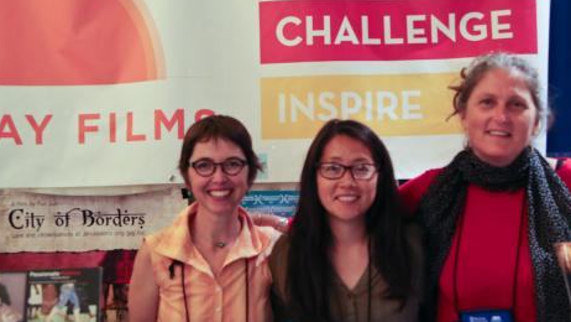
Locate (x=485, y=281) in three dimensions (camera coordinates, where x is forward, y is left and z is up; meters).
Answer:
(2.15, -0.55, -0.33)

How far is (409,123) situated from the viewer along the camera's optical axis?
2.81m

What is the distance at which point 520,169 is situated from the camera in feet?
7.30

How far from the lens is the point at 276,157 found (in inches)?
110

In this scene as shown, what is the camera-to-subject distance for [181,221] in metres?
2.26

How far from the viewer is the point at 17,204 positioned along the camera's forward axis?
2.79 meters

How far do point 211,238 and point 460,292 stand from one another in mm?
721

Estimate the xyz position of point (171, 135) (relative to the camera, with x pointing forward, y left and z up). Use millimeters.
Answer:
(2760, 414, 92)

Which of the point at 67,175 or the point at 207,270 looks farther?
the point at 67,175

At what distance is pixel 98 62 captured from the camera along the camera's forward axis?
2774 mm

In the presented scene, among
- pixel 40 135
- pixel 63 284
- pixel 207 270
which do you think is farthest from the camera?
pixel 40 135

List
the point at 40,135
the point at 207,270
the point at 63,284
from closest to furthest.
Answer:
the point at 63,284 < the point at 207,270 < the point at 40,135

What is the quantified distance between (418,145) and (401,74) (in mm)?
262

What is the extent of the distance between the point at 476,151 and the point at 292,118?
2.48 ft

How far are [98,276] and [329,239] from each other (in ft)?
2.29

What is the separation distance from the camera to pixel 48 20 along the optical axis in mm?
2770

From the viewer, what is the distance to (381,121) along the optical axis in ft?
9.21

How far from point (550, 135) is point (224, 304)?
1471 mm

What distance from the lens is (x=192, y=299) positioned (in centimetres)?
218

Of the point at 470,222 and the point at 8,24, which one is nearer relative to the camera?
the point at 470,222

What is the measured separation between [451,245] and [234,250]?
2.04ft

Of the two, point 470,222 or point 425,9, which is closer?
point 470,222

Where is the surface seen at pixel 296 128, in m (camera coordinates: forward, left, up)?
(2.79, -0.04, 0.12)
